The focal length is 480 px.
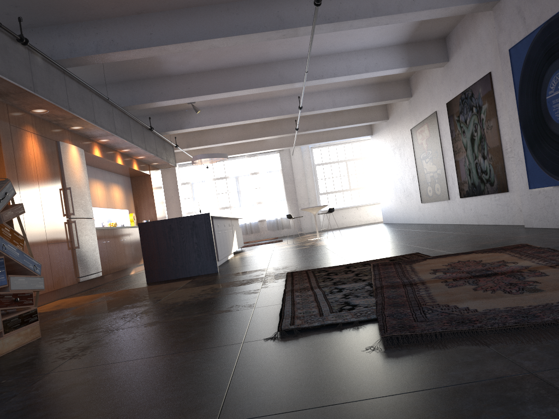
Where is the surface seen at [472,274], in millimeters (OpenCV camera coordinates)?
(1319, 418, 3697)

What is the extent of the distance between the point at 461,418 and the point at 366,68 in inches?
375

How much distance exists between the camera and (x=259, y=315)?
11.5ft

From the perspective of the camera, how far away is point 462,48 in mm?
9411

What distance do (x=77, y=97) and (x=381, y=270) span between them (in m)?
5.59

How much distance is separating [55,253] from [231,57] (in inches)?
193

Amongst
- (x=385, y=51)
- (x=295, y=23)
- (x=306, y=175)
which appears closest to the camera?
(x=295, y=23)

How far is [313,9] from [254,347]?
599 centimetres

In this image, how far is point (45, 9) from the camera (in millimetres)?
6537

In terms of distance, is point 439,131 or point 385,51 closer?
point 385,51

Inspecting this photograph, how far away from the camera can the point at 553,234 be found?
5.91m

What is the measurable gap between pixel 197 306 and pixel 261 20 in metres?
4.69

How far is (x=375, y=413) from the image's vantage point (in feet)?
5.04

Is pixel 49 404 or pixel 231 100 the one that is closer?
pixel 49 404

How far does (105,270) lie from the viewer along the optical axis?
8917 mm

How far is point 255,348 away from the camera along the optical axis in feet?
8.43

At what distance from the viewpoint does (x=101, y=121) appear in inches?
332

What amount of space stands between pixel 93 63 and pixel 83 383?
6302 millimetres

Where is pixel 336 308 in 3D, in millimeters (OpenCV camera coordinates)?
(239, 589, 3215)

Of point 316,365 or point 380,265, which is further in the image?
point 380,265

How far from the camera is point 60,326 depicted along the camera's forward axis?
14.4 ft

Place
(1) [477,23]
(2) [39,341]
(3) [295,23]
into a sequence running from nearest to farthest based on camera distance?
(2) [39,341] → (3) [295,23] → (1) [477,23]

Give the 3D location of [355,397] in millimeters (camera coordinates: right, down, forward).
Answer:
(195, 622, 1694)
